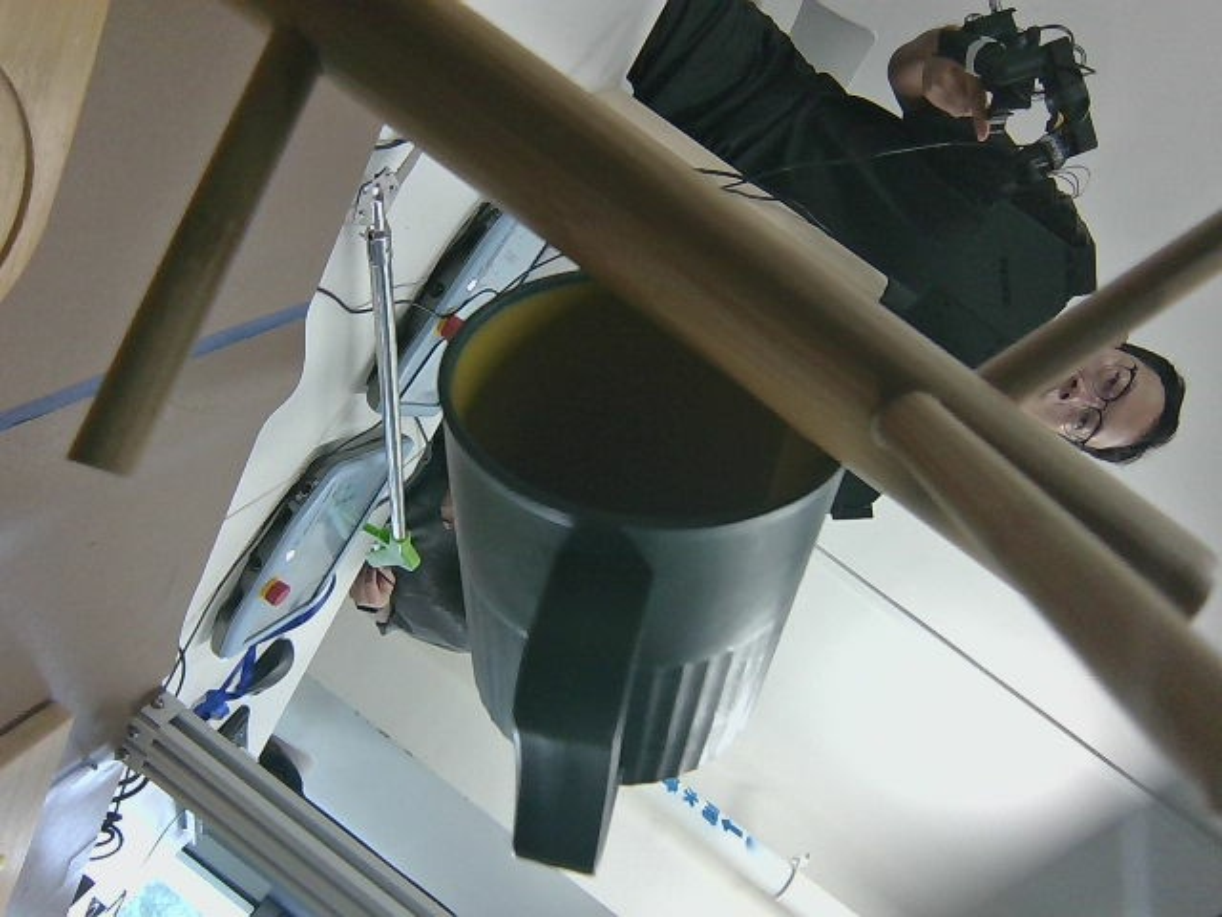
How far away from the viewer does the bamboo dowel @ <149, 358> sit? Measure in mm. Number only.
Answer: 135
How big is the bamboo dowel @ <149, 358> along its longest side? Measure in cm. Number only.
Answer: 7.6
